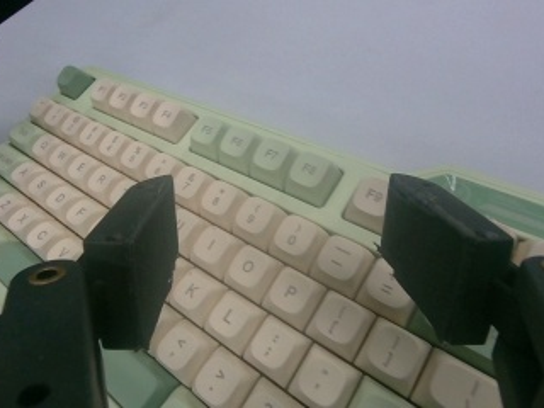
Question: Work out how far pixel x=390, y=310 is from the keyboard at pixel x=252, y=237.
Answer: 5.5 centimetres

Question: I wonder if the keyboard at pixel x=252, y=237 is further away from the camera than pixel x=56, y=65. Yes or no?
Answer: No.

Question: For pixel x=390, y=310 and pixel x=218, y=267, whose distance to the camera is larger?
Answer: Pixel x=218, y=267, by depth.

Question: Could you figure out which of pixel x=543, y=182 and pixel x=277, y=298 is farther away?
Answer: Pixel x=543, y=182 sits farther back.

